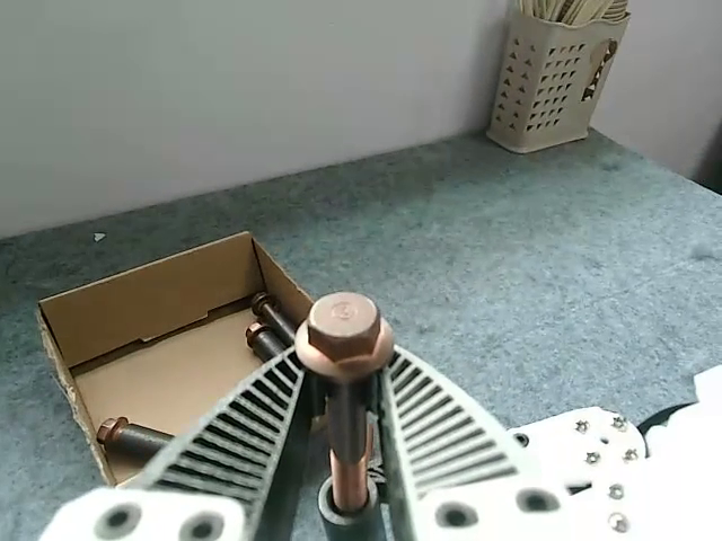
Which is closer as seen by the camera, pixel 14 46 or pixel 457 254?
pixel 14 46

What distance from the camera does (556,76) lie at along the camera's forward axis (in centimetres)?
61.6

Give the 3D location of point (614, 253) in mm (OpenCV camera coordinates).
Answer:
(253, -16, 509)

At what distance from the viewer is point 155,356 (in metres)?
0.36

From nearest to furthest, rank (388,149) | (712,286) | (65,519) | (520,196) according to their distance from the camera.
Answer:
(65,519)
(712,286)
(520,196)
(388,149)

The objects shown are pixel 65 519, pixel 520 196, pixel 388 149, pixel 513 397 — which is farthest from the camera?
pixel 388 149

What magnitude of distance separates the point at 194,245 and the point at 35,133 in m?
0.15

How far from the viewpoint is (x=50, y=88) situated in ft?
1.34

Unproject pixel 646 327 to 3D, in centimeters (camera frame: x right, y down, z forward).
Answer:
(24.0, 4.9, 42.9)

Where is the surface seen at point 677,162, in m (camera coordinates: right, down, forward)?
(0.653, -0.219, 1.052)

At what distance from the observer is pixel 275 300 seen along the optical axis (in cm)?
39.9

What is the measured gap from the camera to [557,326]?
0.42 m

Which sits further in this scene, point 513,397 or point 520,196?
point 520,196

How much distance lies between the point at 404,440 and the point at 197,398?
0.28 m

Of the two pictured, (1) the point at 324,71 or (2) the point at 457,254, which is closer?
(2) the point at 457,254

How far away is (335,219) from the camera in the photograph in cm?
51.3

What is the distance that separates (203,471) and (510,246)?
457 mm

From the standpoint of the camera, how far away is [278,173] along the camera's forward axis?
22.41 inches

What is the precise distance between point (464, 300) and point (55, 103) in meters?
0.37

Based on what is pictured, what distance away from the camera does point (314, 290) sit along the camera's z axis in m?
0.43

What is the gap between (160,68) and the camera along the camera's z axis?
0.44 meters

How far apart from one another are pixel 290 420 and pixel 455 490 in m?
0.04

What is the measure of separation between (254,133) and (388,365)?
0.46 metres
